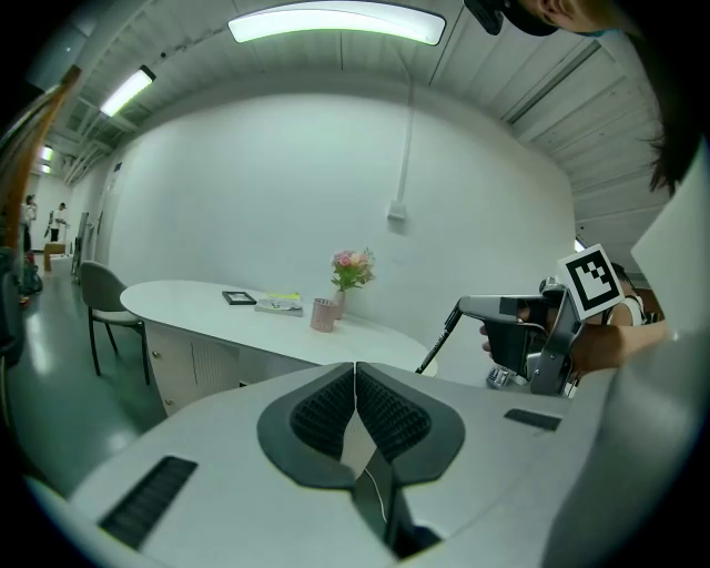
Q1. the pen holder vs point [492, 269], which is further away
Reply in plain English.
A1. That would be point [492, 269].

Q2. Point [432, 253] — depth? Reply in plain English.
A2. Depth: 883 millimetres.

